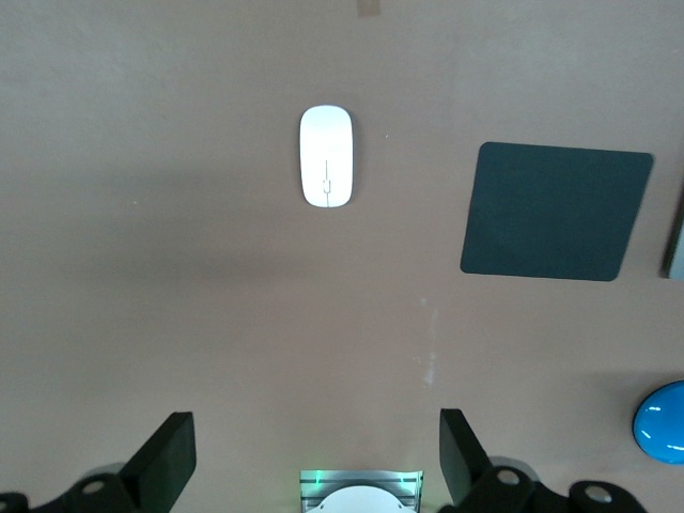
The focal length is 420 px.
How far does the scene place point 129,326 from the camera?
1.813 ft

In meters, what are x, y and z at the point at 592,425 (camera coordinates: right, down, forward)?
(0.372, 0.248, 0.617)

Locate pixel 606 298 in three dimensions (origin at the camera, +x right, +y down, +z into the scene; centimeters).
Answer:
(34.4, 4.9, 54.1)

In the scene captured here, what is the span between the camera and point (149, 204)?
49.4 centimetres

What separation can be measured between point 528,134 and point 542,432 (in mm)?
441

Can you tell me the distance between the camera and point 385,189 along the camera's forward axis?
49.0 centimetres

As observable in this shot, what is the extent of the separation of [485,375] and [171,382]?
44.5 centimetres

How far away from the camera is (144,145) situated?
470 mm

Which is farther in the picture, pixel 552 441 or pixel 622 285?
pixel 552 441

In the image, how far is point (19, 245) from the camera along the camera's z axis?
510mm

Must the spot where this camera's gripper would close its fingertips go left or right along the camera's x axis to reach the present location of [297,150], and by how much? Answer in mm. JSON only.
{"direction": "left", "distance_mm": 44}

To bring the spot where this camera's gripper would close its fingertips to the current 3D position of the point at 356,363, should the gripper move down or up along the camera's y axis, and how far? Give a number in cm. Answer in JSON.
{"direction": "down", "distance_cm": 8.0}

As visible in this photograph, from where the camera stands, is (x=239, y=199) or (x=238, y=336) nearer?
(x=239, y=199)

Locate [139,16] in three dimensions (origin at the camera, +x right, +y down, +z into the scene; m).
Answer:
(-0.213, -0.253, 0.424)

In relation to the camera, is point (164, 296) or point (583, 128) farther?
point (164, 296)

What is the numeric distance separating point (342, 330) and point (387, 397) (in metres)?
0.127

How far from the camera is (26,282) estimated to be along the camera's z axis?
529 millimetres

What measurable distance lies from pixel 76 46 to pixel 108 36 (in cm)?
3.7

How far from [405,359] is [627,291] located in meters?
0.305

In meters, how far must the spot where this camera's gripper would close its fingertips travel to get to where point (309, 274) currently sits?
0.368

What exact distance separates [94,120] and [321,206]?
27.1cm

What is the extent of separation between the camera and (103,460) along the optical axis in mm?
636

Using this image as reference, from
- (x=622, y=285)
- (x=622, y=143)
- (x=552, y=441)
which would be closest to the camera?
(x=622, y=143)

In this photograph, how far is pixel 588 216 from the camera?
19.70 inches

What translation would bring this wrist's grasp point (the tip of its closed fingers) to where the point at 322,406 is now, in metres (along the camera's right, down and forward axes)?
(-0.023, 0.149, 0.437)

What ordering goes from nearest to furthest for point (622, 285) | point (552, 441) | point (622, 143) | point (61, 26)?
point (61, 26) < point (622, 143) < point (622, 285) < point (552, 441)

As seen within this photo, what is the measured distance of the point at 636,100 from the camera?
45.5cm
